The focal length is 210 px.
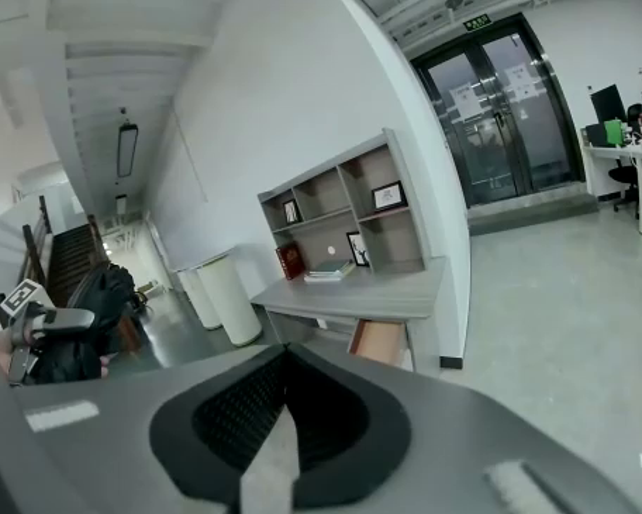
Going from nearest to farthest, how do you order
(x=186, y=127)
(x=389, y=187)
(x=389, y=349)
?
(x=389, y=349)
(x=389, y=187)
(x=186, y=127)

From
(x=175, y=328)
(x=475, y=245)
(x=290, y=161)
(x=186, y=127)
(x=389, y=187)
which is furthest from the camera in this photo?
(x=475, y=245)

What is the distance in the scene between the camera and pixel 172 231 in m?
3.065

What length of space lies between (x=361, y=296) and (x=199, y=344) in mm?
1792

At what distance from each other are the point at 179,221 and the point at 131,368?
6.843 ft

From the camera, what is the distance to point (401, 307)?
0.726 meters

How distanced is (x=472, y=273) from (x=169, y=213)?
4.223 m

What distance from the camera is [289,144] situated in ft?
3.852

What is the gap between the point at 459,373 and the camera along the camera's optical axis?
1112 millimetres

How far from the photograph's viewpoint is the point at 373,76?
2.534 ft

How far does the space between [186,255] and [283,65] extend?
10.070 feet

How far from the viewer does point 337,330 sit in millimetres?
1488

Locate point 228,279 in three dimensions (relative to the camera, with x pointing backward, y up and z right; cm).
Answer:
(-154.3, -18.3, -71.2)

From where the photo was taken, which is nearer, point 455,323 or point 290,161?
point 455,323

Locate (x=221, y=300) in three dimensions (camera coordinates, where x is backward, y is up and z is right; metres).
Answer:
(-1.518, -0.350, -0.762)

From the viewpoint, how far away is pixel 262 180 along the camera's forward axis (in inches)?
56.25

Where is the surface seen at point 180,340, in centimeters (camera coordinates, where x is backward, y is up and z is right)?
(-199.4, -96.7, -153.9)

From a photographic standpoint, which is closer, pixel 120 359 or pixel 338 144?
pixel 338 144

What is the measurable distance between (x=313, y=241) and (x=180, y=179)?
2057 millimetres

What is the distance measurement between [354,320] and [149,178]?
418.5cm

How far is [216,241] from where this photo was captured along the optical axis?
2.202 meters

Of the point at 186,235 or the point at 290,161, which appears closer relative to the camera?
the point at 290,161

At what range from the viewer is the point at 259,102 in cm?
114.2
